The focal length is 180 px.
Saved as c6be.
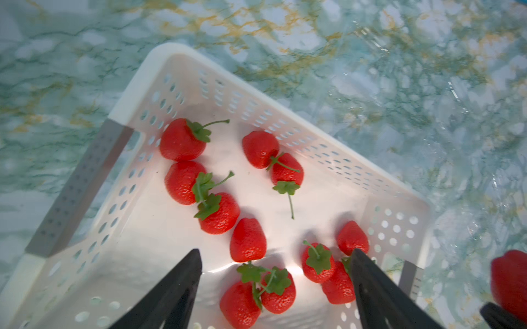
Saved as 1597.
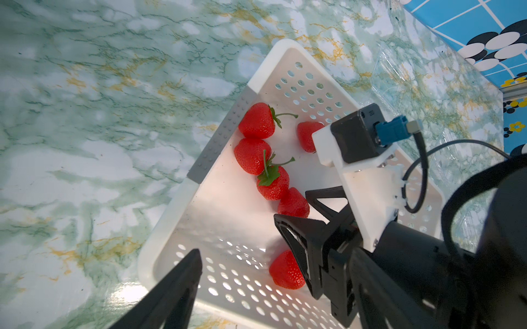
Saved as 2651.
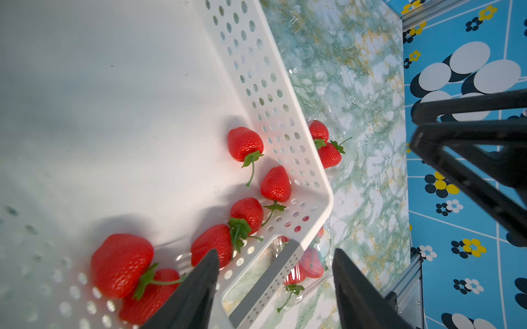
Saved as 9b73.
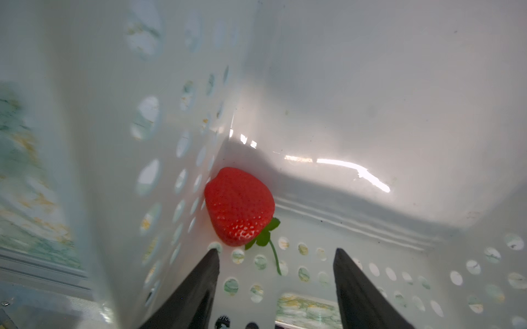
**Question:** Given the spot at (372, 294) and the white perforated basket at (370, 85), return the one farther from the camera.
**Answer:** the white perforated basket at (370, 85)

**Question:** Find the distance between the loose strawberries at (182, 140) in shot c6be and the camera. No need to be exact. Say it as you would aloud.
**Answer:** seventeen centimetres

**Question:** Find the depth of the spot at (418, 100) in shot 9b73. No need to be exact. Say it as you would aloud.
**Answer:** ten centimetres

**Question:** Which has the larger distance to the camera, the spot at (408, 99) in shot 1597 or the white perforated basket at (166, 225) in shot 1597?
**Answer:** the spot at (408, 99) in shot 1597

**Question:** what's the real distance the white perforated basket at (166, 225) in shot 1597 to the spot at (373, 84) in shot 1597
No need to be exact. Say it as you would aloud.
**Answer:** thirty-seven centimetres

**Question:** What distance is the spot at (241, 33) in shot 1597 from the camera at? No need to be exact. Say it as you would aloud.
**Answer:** twenty-four centimetres

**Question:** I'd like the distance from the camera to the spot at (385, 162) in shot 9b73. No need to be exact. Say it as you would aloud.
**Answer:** twelve centimetres

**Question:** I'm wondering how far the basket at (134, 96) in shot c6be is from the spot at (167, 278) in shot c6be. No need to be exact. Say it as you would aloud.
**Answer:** eleven centimetres

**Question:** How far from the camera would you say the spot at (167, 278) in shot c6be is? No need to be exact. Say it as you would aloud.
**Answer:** seven centimetres

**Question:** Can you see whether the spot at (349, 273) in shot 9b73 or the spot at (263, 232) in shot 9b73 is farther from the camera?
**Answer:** the spot at (263, 232) in shot 9b73

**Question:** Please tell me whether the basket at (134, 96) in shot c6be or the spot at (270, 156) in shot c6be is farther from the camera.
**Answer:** the spot at (270, 156) in shot c6be

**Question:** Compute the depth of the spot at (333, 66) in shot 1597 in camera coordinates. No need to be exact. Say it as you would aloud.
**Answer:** thirty centimetres

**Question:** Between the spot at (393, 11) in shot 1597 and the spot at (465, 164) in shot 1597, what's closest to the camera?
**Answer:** the spot at (393, 11) in shot 1597

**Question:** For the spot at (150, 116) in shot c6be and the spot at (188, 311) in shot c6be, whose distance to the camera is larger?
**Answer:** the spot at (150, 116) in shot c6be

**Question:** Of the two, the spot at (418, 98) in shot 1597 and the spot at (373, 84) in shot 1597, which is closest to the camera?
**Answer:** the spot at (373, 84) in shot 1597

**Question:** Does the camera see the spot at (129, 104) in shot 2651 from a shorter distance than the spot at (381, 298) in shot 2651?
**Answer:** no

